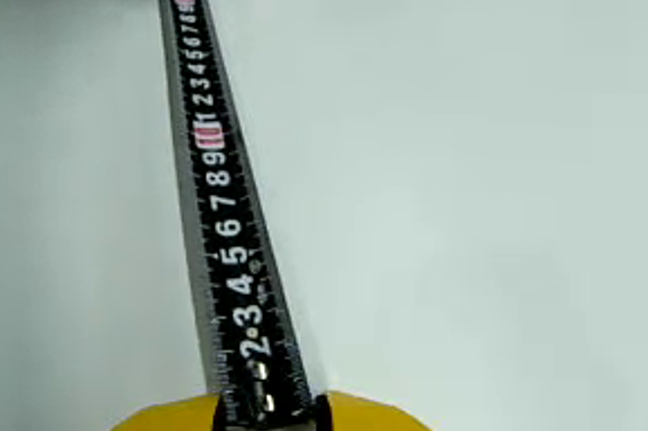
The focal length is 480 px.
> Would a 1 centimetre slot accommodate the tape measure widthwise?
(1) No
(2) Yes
1
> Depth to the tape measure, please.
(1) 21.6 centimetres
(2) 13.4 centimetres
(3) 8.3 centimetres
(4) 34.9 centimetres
2
